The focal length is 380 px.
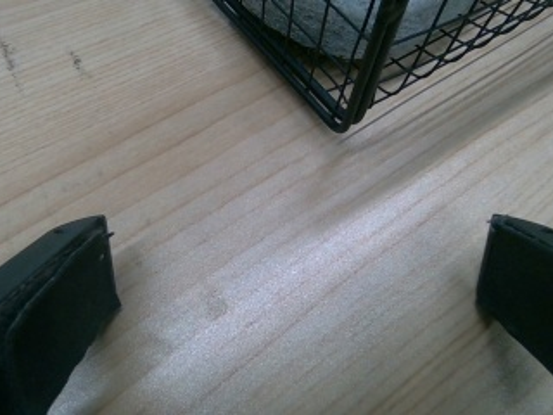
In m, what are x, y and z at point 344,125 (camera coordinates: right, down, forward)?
(0.020, -0.024, 0.111)

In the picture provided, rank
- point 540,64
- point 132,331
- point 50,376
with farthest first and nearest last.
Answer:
1. point 540,64
2. point 132,331
3. point 50,376

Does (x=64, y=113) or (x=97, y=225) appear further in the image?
(x=64, y=113)

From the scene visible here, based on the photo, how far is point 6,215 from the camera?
0.10 meters

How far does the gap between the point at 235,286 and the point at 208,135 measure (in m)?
0.05

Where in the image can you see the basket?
(348,116)

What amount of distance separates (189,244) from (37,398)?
52 mm

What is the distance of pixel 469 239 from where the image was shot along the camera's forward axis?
4.30 inches

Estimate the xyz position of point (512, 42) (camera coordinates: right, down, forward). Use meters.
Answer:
(0.089, -0.062, 0.146)

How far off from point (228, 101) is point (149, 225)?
0.05 meters

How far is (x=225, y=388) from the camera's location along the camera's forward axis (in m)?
0.09

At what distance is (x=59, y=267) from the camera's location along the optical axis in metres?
0.06

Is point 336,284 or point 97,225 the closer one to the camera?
point 97,225

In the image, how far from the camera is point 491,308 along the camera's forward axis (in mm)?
96

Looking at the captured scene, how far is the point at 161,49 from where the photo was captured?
5.37 inches

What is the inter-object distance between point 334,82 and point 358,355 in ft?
0.27

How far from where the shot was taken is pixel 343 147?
0.396 feet

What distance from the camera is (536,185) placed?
11.8 centimetres
